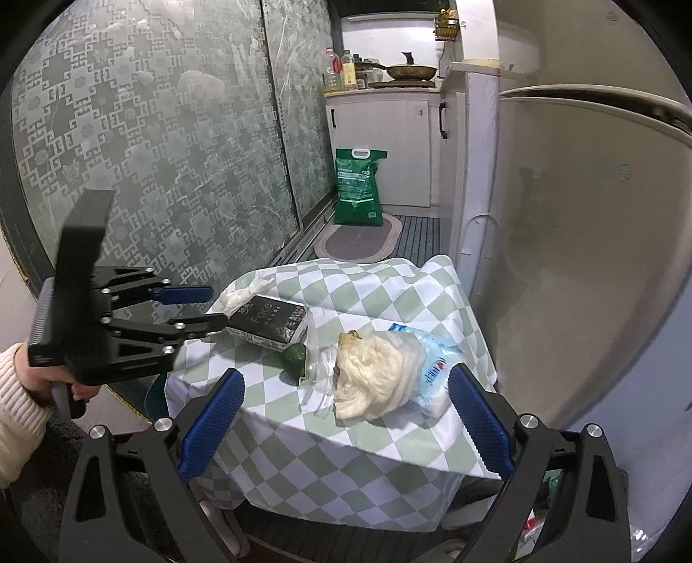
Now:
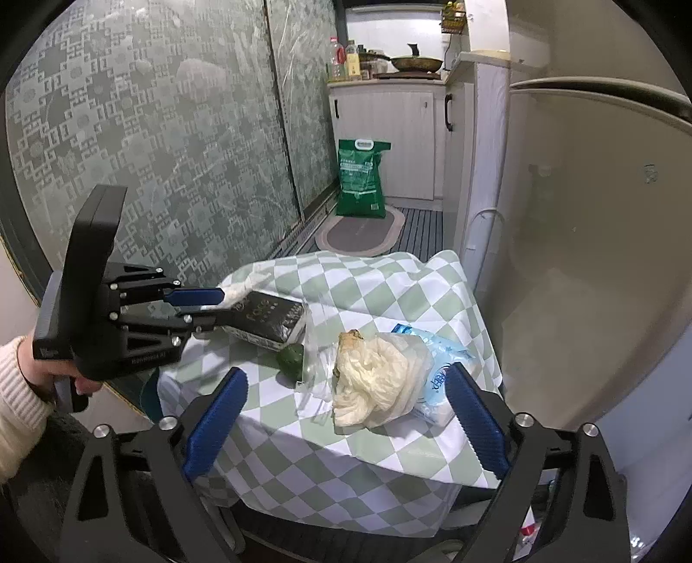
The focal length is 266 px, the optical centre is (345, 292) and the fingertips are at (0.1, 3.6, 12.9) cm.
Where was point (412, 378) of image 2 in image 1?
[407, 371]
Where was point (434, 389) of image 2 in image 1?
[428, 382]
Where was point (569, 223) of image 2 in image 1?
[559, 224]
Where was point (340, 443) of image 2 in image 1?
[341, 434]
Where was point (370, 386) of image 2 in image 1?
[369, 381]
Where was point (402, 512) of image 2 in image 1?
[402, 504]
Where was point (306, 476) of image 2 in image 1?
[310, 469]
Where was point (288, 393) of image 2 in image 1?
[292, 390]
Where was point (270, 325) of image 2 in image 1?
[274, 326]
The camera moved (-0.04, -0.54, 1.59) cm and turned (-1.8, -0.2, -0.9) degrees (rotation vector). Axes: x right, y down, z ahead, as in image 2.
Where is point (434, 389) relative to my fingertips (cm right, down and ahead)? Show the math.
Same point in image 1: (428, 382)
Lens distortion: too large to triangulate
Depth by eye ≈ 15.8 cm
Right of the camera ≈ 5.8 cm
Down from the camera ≈ 6.4 cm
From the fingertips = (right, down, depth) - fingertips = (5.8, 6.4, 15.8) - (0.1, 3.6, 12.9) = (5.7, 2.8, 2.9) cm
Would the fingertips close on that exact spot? no
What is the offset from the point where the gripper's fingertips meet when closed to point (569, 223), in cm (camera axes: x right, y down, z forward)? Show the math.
Same point in image 1: (559, 224)
Lens distortion: too large to triangulate
Depth by eye ≈ 15.9 cm
Right of the camera ≈ 18.9 cm
Down from the camera ≈ -5.8 cm
From the fingertips = (right, down, depth) - fingertips = (18.9, -5.8, 15.9) - (0.1, 3.6, 12.9) = (18.8, -9.4, 3.0) cm
Would the fingertips close on that exact spot? no
